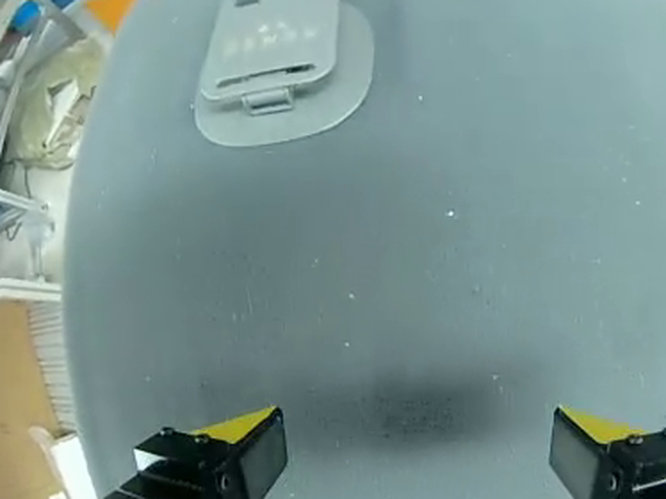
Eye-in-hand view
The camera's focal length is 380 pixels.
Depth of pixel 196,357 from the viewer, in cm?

Pixel 196,357 has a depth from the camera of 14.6 centimetres.

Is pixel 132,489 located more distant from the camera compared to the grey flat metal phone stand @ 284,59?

no

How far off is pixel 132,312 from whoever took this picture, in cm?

The z-distance from the camera to pixel 132,312 is 15.6 centimetres.

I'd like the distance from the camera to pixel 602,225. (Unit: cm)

The distance between the lens and pixel 602,225 is 12.5 centimetres.

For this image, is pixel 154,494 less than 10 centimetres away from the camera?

yes

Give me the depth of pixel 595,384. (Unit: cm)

The distance from the camera to pixel 595,384 is 11.5 centimetres.

